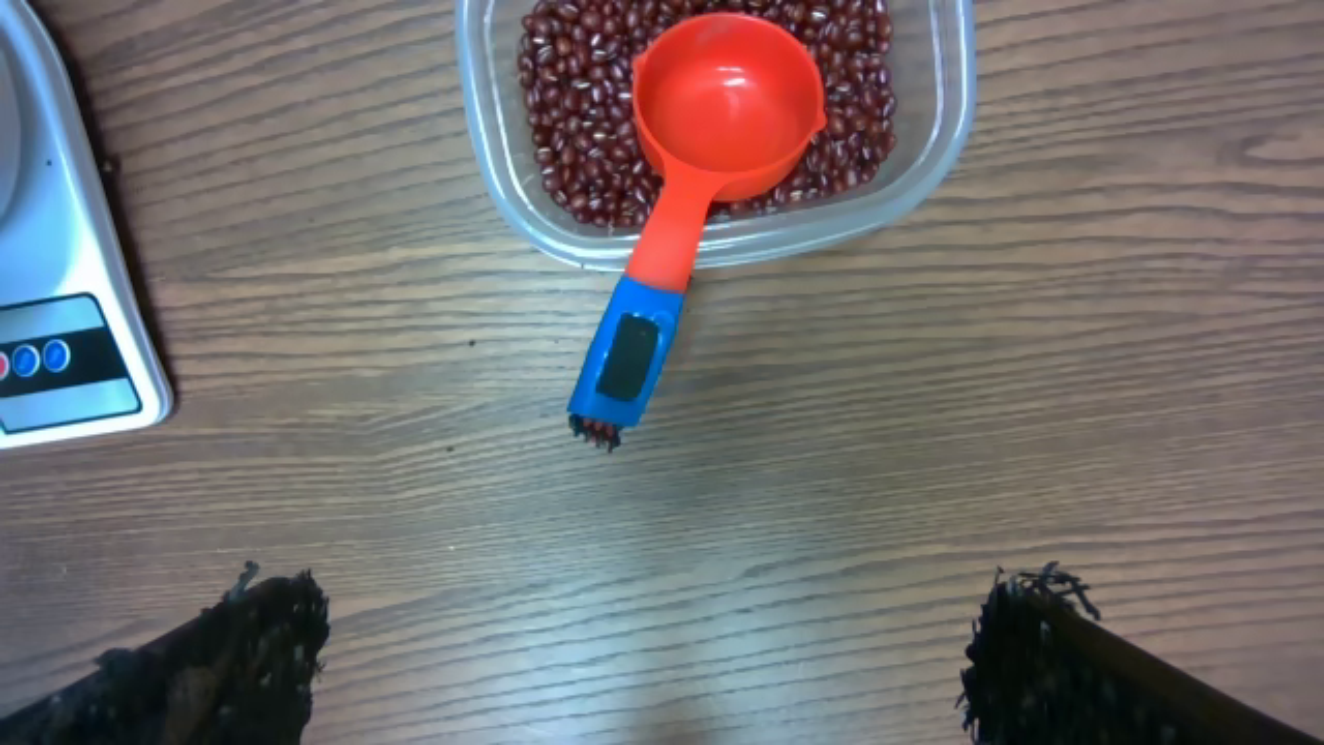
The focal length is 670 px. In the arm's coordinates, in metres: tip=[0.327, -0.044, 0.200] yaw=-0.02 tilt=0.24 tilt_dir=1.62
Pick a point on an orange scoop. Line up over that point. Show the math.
Orange scoop: at (729, 83)
Spot straight below the gripper: (668, 361)
Error right in the picture ≈ 0.022 m
Error up in the picture ≈ 0.109 m
Picture right, in the arm's axes = (cos(yaw), sin(yaw)) = (cos(-0.02), sin(-0.02)) = (1.000, -0.020)
Picture up, in the arm's axes = (-sin(yaw), cos(yaw)) = (0.020, 1.000)
Move = error right · picture right + error up · picture up = 0.022 · (1.000, -0.020) + 0.109 · (0.020, 1.000) = (0.024, 0.109) m
Target = tip + move = (0.327, -0.044) + (0.024, 0.109) = (0.351, 0.065) m
Length of the move = √(0.024² + 0.109²) = 0.112 m
Lined up before moving (within 0.02 m)? 0.112 ≥ 0.02, so no
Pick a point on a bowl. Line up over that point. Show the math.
Bowl: at (931, 61)
Spot straight below the gripper: (668, 361)
Error right in the picture ≈ 0.085 m
Error up in the picture ≈ 0.110 m
Picture right, in the arm's axes = (cos(yaw), sin(yaw)) = (cos(-0.02), sin(-0.02)) = (1.000, -0.020)
Picture up, in the arm's axes = (-sin(yaw), cos(yaw)) = (0.020, 1.000)
Move = error right · picture right + error up · picture up = 0.085 · (1.000, -0.020) + 0.110 · (0.020, 1.000) = (0.087, 0.108) m
Target = tip + move = (0.327, -0.044) + (0.087, 0.108) = (0.414, 0.064) m
Length of the move = √(0.087² + 0.108²) = 0.139 m
Lined up before moving (within 0.02 m)? 0.139 ≥ 0.02, so no
